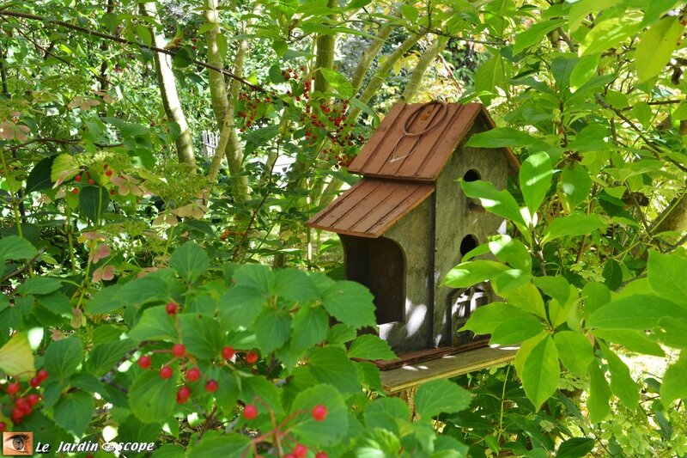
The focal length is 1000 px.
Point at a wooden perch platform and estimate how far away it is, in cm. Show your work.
Position in the image: (445, 368)
Edge pixels: (381, 381), (515, 351)
Size in pixels = sqrt((515 - 381)^2 + (381 - 351)^2) = 137 px
Physical size ≈ 15.4 cm
Depth = focal length * physical size / size in pixels = 1000 * 15.4 / 137 = 112.4 cm
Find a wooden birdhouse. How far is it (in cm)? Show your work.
Position in the image: (419, 221)
Edge pixels: (409, 357), (432, 102)
Size in pixels = sqrt((432 - 409)^2 + (357 - 102)^2) = 256 px
Physical size ≈ 30.1 cm
Depth = focal length * physical size / size in pixels = 1000 * 30.1 / 256 = 117.6 cm
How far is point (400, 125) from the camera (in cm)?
122.2
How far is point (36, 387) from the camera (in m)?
0.788
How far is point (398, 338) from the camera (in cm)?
114.8
